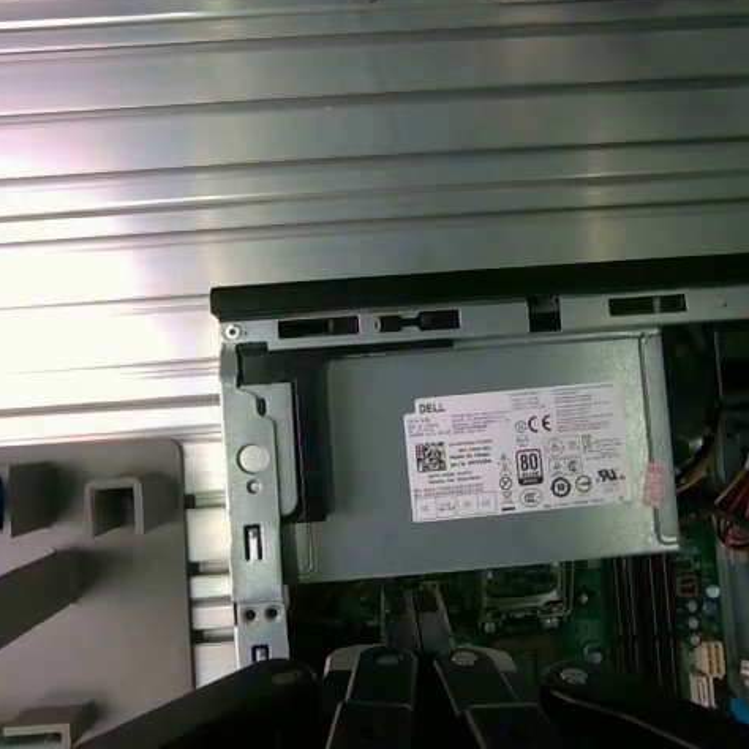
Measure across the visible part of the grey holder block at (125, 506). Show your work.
Physical span: about 5.2 cm
Endpoints: (87, 510), (177, 501)
Span in pixels = sqrt((177 - 87)^2 + (510 - 501)^2) = 90 px
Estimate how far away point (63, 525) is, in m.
0.362
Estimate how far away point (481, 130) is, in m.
0.386
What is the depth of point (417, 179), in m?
0.384
